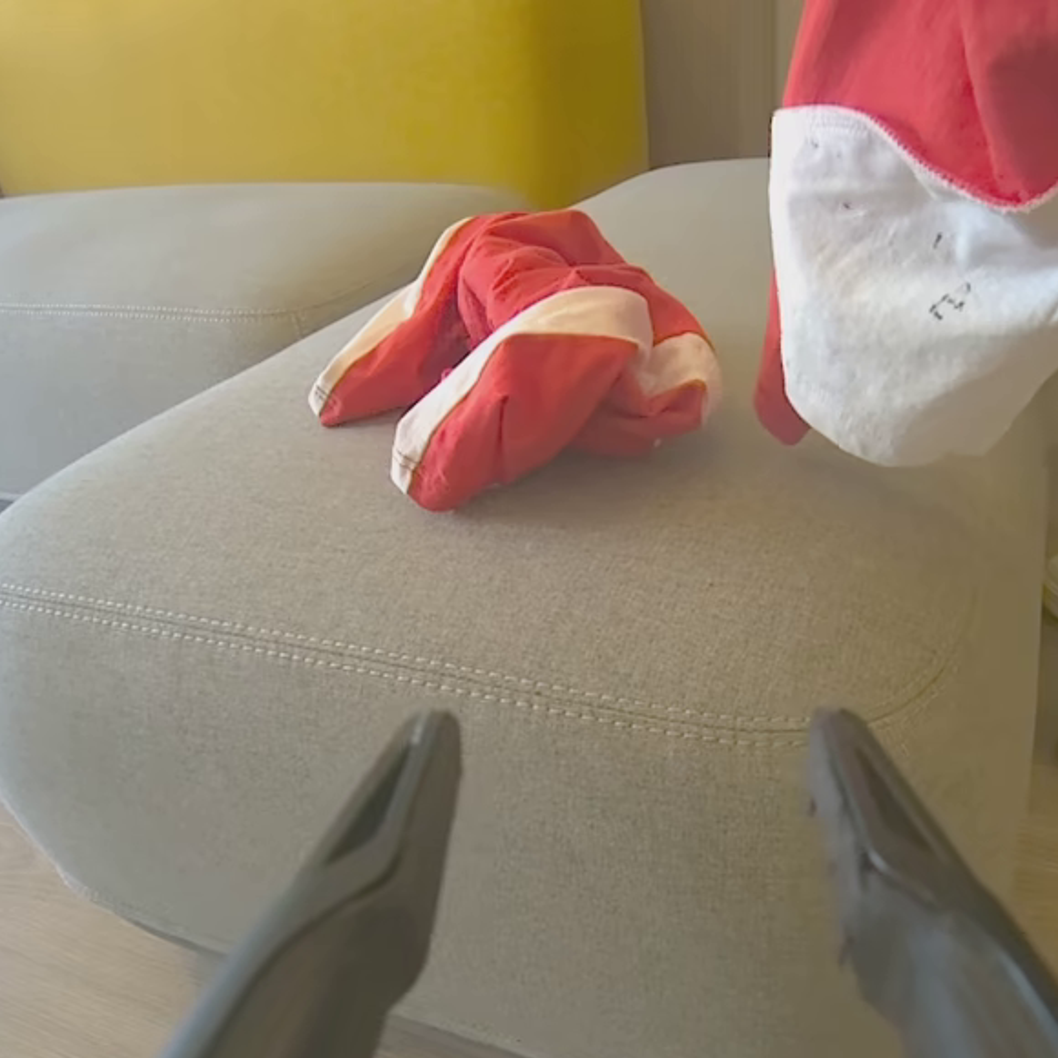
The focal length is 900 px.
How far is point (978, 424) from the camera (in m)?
0.288
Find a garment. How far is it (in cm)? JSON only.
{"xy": [539, 358], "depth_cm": 35.6}
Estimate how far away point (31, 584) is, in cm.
44.3
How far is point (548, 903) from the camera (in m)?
0.371
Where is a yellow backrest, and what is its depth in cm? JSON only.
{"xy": [132, 93], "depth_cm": 131.5}
